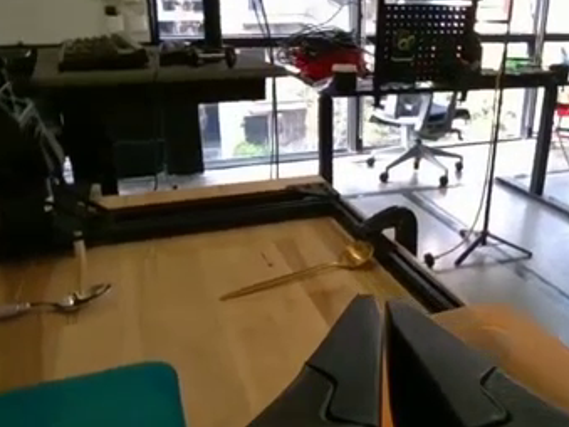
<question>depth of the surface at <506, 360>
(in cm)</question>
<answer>37.6 cm</answer>
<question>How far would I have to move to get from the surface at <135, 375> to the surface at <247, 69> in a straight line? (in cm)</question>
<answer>84.5 cm</answer>
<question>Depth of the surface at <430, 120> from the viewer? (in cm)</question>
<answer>347.7 cm</answer>
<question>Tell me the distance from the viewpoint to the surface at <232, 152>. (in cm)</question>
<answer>360.7 cm</answer>
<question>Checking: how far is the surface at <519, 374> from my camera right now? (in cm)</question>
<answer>36.5 cm</answer>
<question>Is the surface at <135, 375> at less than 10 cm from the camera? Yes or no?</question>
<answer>No</answer>
